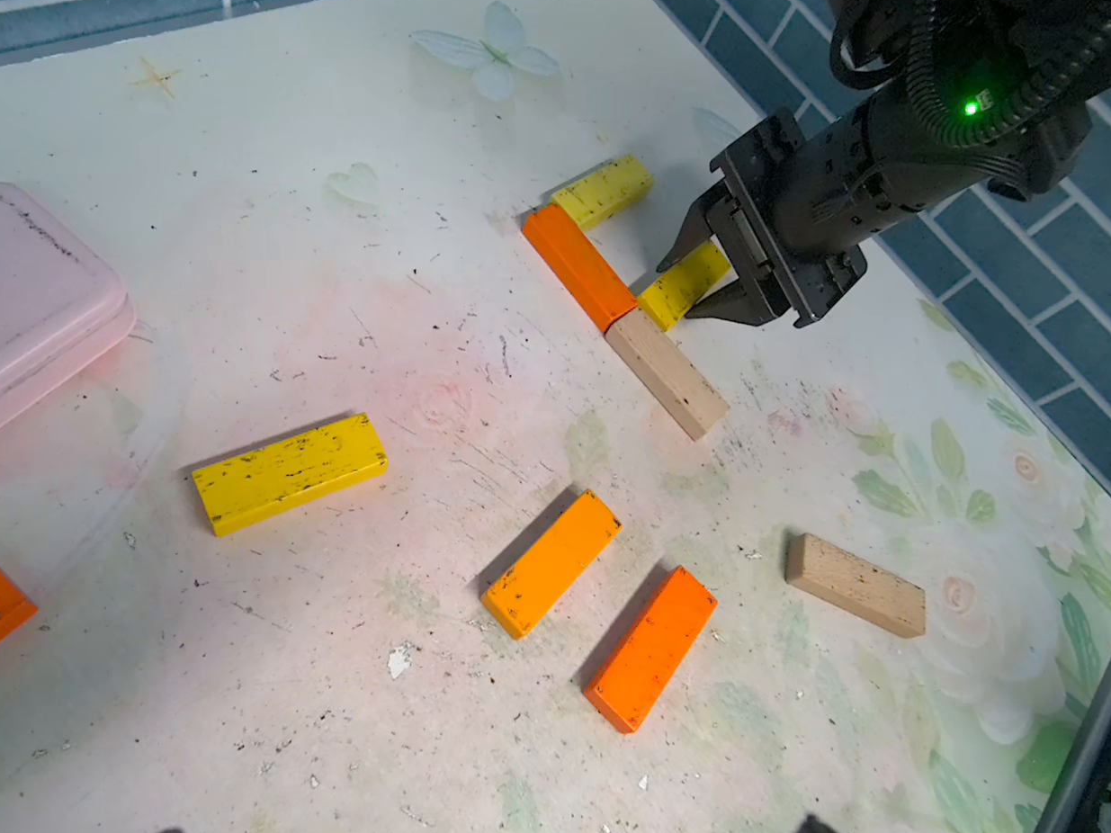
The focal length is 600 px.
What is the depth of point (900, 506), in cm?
42.2
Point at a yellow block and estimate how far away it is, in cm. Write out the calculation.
Position in the image: (254, 486)
Opposite edges: (204, 505), (379, 439)
Apparent span = sqrt((379 - 204)**2 + (505 - 439)**2) = 187 px
Real span ~ 8.7 cm
Depth = focal length * real span / apparent span = 600 * 8.7 / 187 = 27.9 cm
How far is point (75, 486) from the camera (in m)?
0.279
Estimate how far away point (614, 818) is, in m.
0.294
